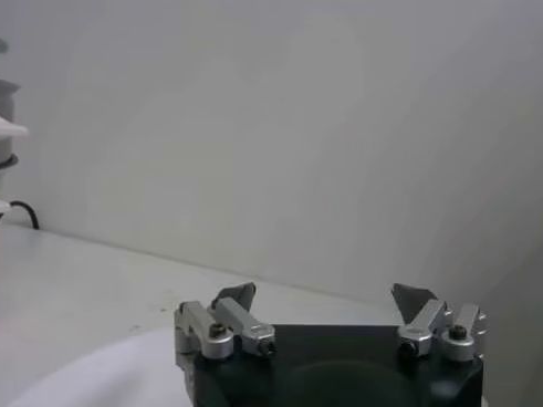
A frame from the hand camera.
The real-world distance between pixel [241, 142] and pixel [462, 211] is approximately 13.5 inches.
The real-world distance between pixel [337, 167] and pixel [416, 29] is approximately 8.5 inches.
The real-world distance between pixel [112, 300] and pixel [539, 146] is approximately 23.7 inches.
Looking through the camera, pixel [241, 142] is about 21.4 inches away.
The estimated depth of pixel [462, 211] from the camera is 20.0 inches.
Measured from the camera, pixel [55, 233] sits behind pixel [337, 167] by 3.3 inches.
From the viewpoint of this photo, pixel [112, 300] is 17.8 inches away.
